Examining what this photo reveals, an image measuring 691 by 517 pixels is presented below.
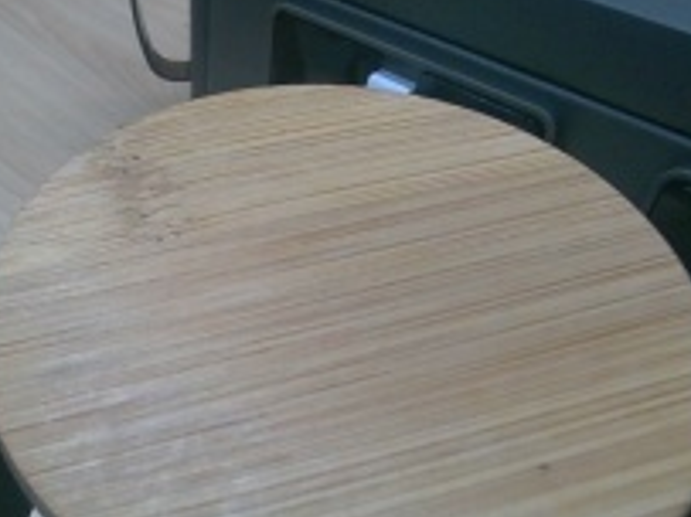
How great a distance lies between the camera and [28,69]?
1.093 feet

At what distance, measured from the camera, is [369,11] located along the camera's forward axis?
16.8 cm

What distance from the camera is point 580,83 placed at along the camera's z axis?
0.480ft

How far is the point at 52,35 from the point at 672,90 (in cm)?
31.3

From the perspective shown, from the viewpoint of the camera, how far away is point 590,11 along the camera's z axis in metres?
0.14

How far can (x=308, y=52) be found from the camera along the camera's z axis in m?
0.18

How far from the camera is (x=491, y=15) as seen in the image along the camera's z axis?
150 mm

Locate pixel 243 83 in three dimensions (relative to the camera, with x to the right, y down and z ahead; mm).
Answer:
(-27, -47, 194)

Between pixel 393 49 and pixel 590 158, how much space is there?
0.155ft

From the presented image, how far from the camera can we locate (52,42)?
1.158ft

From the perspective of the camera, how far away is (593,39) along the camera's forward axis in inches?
5.56

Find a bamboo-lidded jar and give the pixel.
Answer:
(348, 362)

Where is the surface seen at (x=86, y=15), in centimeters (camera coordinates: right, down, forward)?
(-13.7, -12.9, 37.4)
